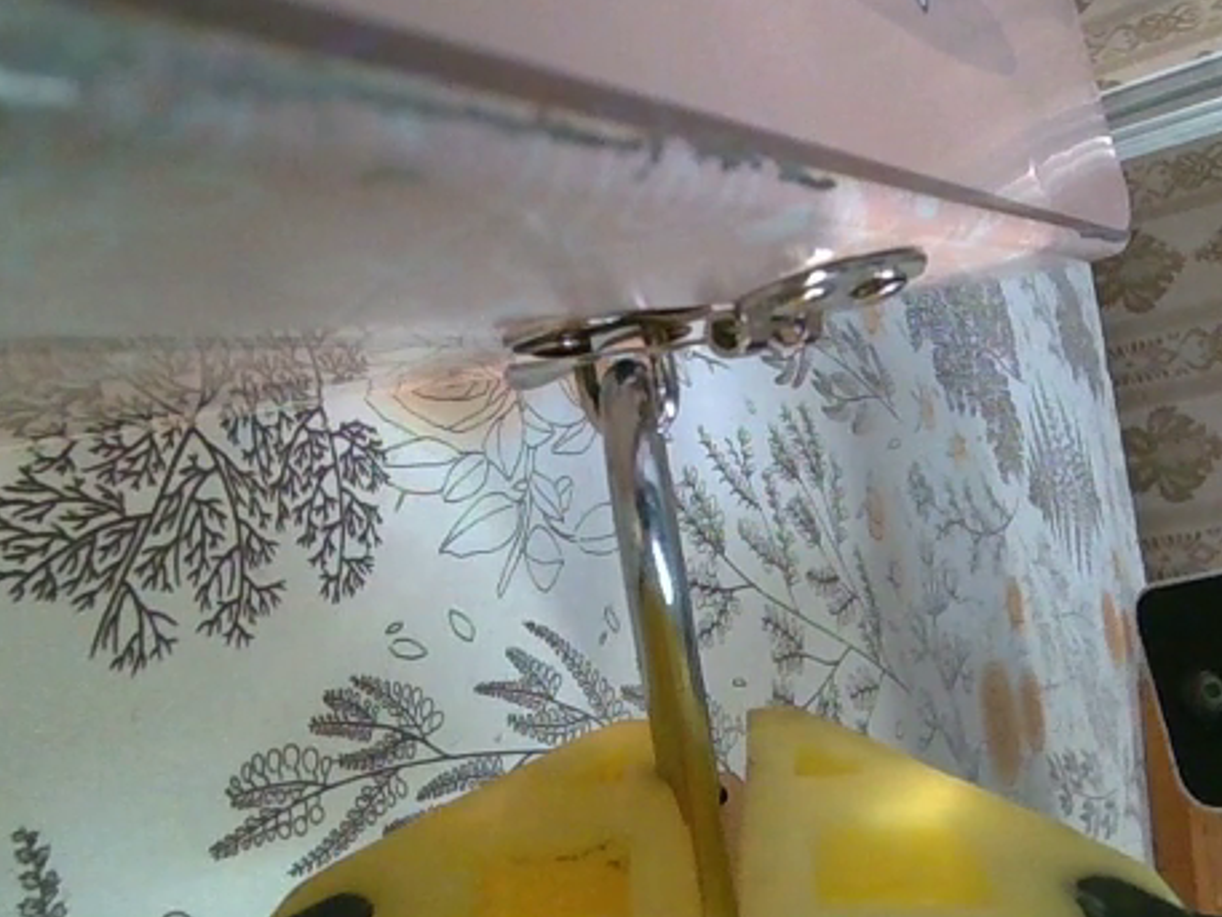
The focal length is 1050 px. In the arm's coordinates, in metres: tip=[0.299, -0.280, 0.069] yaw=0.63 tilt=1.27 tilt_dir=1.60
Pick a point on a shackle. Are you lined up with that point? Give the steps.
Shackle: pixel (659, 594)
Going straight down, the gripper lands at: (316, 791)
Gap right in the picture ≈ -0.026 m, after correcting for the viewing angle (in raw pixels, the point is right of the landing spot)
Gap up in the picture ≈ 0.009 m
Picture right, in the arm's axes = (cos(yaw), sin(yaw)) = (cos(0.63), sin(0.63)) = (0.808, 0.589)
Picture up, in the arm's axes = (-sin(yaw), cos(yaw)) = (-0.589, 0.808)
Move = gap right · picture right + gap up · picture up = -0.026 · (0.808, 0.589) + 0.009 · (-0.589, 0.808) = (-0.026, -0.008) m
New position = tip + move = (0.299, -0.280) + (-0.026, -0.008) = (0.273, -0.288) m
Length of the move = √((-0.026)² + (-0.008)²) = 0.027 m
Lined up (within 0.02 m)? 0.027 ≥ 0.02, so no
